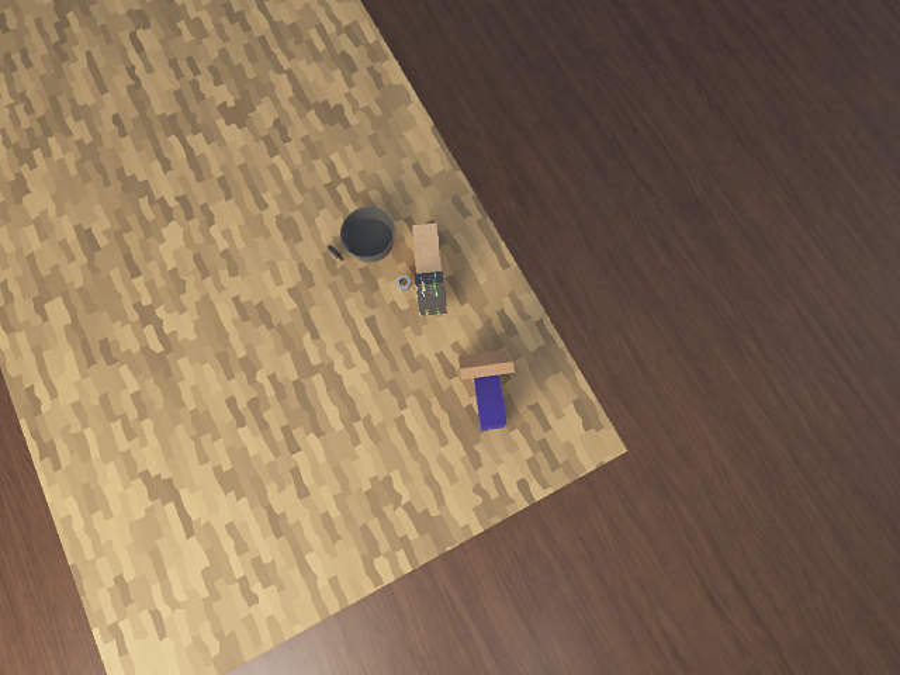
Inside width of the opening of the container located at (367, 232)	0.098 metres
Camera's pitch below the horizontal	77°
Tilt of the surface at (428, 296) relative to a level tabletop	61°
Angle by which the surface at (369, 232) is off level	0°
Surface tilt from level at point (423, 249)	0°
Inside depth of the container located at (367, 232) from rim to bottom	0.036 metres
